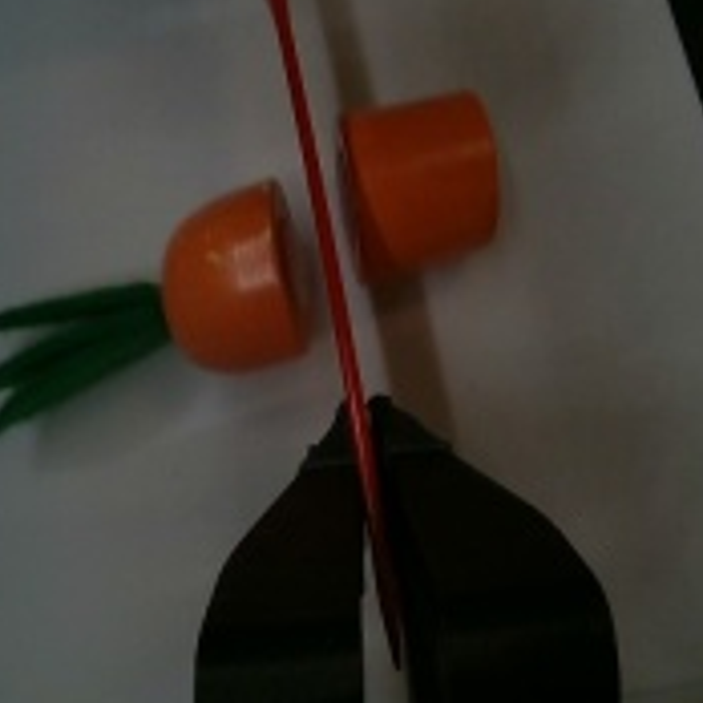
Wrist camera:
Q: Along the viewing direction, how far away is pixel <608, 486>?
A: 0.178 m
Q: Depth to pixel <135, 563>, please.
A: 0.180 m
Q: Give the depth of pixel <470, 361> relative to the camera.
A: 0.186 m
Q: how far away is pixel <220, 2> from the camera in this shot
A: 0.204 m
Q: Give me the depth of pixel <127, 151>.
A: 0.197 m
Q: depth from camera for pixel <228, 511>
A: 0.181 m
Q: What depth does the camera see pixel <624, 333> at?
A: 0.187 m
